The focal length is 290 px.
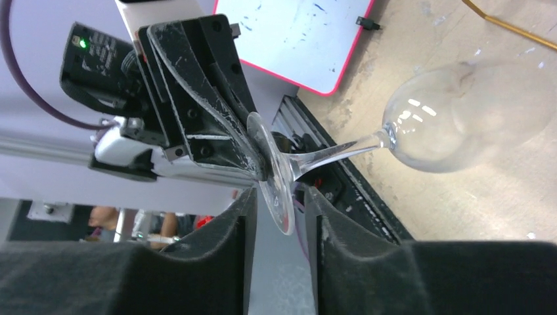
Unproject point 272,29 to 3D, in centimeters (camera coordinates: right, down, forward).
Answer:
(-2.1, -25.8, 55.3)

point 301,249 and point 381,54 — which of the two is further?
point 301,249

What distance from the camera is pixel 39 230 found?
1002mm

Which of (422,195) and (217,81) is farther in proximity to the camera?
(422,195)

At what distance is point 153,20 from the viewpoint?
0.646ft

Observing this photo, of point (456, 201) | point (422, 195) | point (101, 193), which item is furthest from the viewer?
point (101, 193)

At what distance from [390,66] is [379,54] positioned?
4.1cm

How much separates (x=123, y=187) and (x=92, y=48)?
78.8cm

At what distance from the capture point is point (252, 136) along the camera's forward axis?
0.171 metres

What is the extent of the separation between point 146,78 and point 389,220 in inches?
14.02

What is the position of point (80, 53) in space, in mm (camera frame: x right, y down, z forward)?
(-165, -88, 228)

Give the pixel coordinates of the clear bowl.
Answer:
(460, 111)

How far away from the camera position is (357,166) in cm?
49.3

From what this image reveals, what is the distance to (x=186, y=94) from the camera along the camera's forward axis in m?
0.200

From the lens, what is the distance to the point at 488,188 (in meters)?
0.300

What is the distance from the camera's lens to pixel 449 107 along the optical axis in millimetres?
154

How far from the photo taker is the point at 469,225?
310 millimetres

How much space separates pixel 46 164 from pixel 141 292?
3.133 feet
